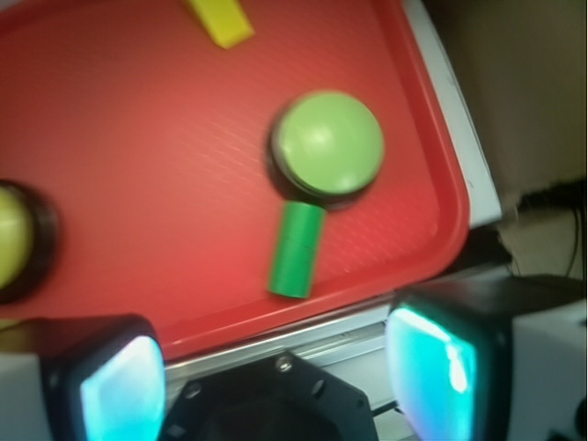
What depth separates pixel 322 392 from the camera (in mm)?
194

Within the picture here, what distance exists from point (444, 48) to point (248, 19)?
0.183 m

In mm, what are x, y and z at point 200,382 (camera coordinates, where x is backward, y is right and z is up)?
(-190, -50, -101)

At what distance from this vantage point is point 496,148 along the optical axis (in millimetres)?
258

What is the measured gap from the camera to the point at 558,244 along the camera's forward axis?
240mm

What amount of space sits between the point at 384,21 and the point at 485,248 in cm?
21.3

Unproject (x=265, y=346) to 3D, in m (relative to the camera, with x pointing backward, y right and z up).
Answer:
(-0.206, -0.009, -0.084)

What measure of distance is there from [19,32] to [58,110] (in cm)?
8.6

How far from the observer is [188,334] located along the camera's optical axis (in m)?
0.203

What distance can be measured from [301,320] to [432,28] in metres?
0.291

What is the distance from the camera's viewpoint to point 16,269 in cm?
17.8

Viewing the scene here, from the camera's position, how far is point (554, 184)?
22.1cm

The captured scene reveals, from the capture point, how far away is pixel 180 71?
0.230 meters

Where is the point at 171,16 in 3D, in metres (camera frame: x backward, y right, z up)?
(-0.235, -0.088, 0.169)

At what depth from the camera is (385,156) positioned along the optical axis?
0.244 m

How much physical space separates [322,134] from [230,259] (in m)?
0.108

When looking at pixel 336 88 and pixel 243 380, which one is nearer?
pixel 243 380

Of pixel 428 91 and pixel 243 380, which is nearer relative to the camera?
pixel 243 380

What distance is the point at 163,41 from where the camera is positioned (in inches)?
9.11

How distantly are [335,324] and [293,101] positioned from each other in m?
0.172
